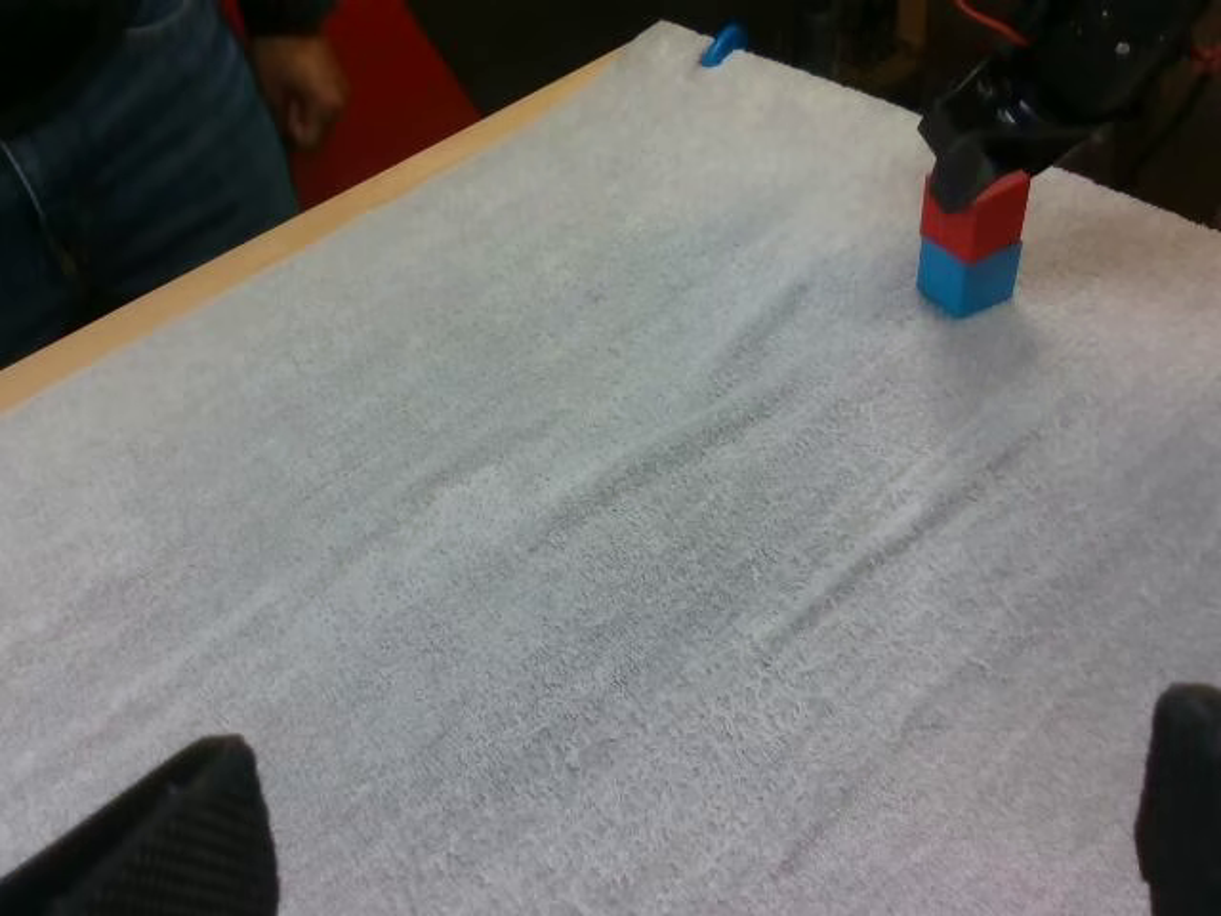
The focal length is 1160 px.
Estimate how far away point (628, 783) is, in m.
0.476
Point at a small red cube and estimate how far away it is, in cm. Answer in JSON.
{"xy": [973, 233], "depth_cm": 62.6}
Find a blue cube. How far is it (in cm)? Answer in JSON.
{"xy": [960, 287], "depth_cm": 65.4}
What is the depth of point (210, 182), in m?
0.826
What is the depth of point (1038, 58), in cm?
54.7
